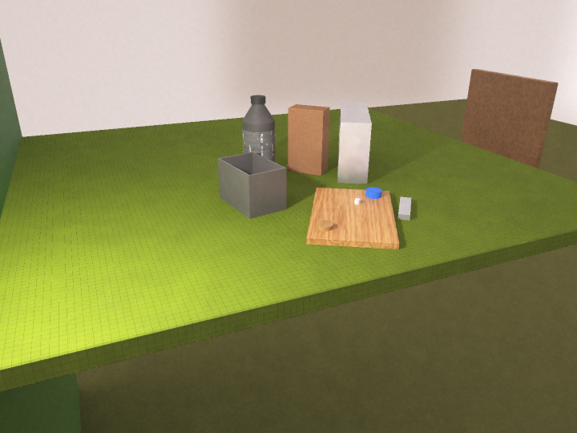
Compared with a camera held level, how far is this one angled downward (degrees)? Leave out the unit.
24
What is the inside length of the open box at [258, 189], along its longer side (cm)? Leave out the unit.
10.6
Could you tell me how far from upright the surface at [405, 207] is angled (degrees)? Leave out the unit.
90
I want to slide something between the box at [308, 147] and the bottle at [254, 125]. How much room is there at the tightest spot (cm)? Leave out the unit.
2.7
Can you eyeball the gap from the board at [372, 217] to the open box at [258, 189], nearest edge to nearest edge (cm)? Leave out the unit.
4.6
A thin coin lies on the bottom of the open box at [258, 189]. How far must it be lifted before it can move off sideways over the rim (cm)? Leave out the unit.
7.2
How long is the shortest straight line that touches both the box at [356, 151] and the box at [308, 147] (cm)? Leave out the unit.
2.2
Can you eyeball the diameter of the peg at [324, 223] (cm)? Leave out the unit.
2.6
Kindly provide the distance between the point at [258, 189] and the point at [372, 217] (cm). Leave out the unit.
19.3
